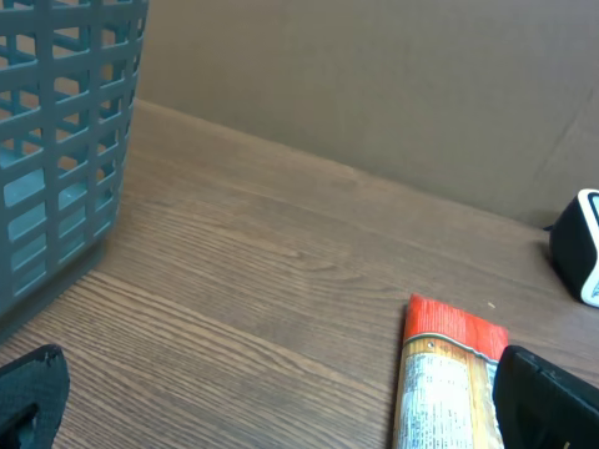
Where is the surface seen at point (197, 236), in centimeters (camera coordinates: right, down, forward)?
(-10.1, 1.2, 39.6)

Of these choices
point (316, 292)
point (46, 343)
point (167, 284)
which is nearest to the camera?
point (46, 343)

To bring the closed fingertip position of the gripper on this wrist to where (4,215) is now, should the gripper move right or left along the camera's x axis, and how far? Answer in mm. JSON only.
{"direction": "left", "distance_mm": 139}

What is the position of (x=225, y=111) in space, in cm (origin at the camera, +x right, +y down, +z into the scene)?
(-12.3, -18.6, 66.1)

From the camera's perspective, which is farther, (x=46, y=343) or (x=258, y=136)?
(x=258, y=136)

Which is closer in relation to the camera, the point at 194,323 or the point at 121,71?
the point at 121,71

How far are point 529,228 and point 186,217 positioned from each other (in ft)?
1.555

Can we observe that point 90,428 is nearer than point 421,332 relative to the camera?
Yes

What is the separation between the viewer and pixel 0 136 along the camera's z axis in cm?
17.1

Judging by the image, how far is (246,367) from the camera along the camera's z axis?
286mm

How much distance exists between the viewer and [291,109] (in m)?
0.629

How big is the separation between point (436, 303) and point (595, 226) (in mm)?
248

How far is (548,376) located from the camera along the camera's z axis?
75mm

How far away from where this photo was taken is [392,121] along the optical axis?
594 millimetres

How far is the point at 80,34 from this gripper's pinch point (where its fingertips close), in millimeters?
200

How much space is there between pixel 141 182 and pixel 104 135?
209 millimetres

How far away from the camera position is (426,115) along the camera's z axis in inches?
22.73

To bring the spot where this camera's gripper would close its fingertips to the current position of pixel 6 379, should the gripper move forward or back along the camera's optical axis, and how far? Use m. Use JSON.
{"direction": "back", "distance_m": 0.022}

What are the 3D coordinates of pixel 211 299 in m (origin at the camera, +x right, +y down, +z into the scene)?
(-0.073, 0.062, 0.331)

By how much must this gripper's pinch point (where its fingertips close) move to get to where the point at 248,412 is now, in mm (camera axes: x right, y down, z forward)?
(-26, 87, 164)

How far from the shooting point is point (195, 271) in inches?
13.94

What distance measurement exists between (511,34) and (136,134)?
0.497 m

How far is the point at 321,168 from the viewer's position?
0.596 m

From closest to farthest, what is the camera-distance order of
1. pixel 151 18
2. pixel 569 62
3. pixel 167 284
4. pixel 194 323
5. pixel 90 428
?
1. pixel 90 428
2. pixel 194 323
3. pixel 167 284
4. pixel 569 62
5. pixel 151 18

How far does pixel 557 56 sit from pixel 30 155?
0.566m

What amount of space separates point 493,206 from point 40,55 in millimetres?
593

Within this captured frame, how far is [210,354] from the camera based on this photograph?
0.287m
